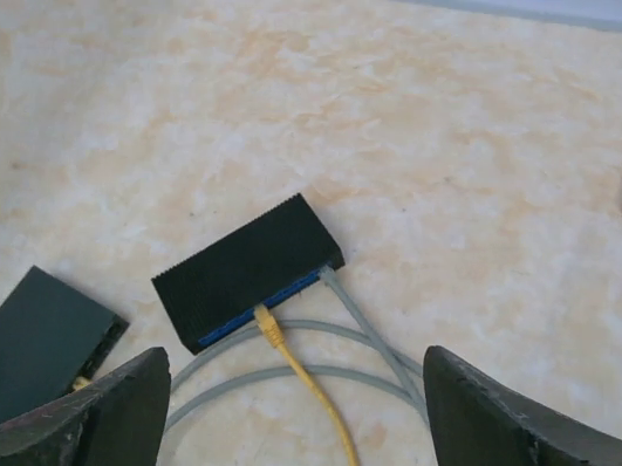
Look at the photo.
Question: How far across, left or right, is the smaller ribbed black box @ (260, 264) from the jaws? (in centimeters)
Answer: Taken left-right from the claw, the smaller ribbed black box @ (260, 264) is located 3.4 centimetres to the left.

Question: Forward distance along the gripper's pointing direction, fingertips to the smaller ribbed black box @ (260, 264)? (in centimeters)
Answer: The along-axis distance from the fingertips to the smaller ribbed black box @ (260, 264) works out to 18.5 centimetres.

